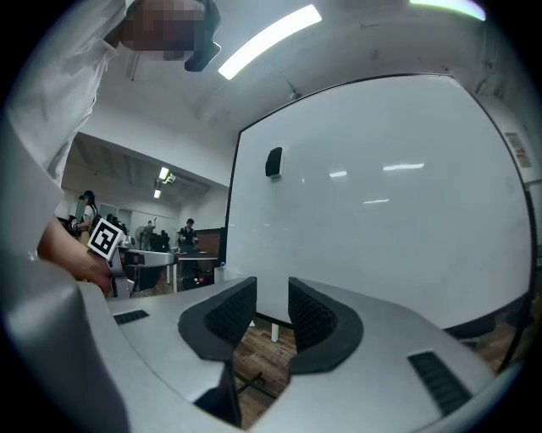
closer to viewer pixel <162, 150> vs pixel <324, 157> - pixel <324, 157>
distance from pixel <250, 100> to pixel <296, 145> - 86.4 in
board in view - true
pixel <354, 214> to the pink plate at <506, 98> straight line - not in frame
